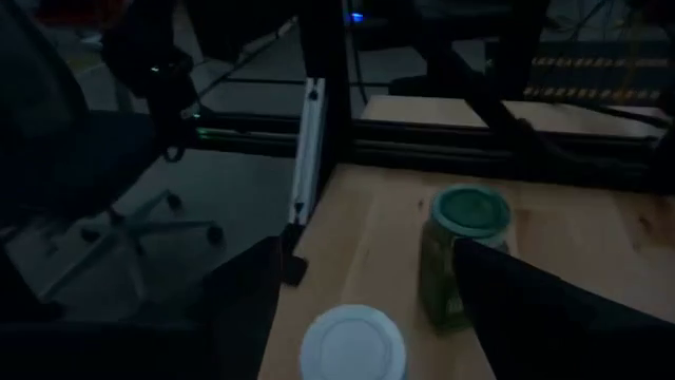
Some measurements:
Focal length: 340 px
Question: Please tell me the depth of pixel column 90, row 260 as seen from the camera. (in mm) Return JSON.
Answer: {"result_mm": 1358}

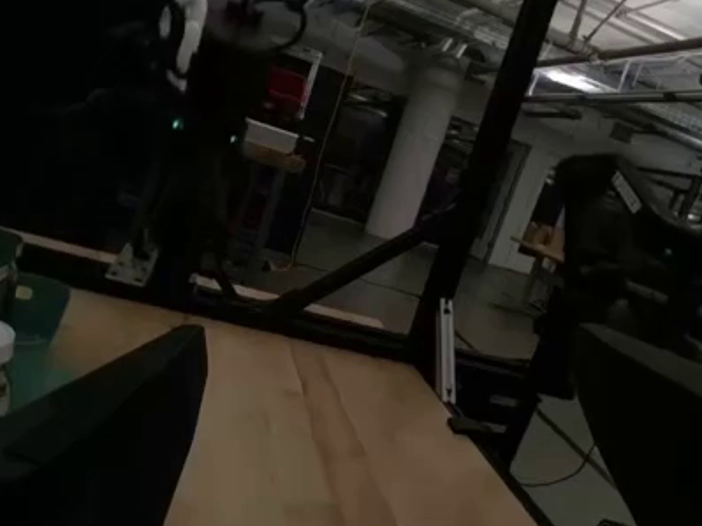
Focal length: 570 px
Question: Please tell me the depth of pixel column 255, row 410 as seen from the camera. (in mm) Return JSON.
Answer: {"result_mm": 556}

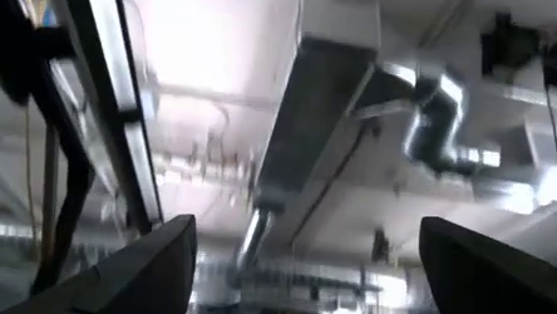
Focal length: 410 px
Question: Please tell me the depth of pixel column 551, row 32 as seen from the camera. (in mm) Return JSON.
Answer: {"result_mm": 1782}

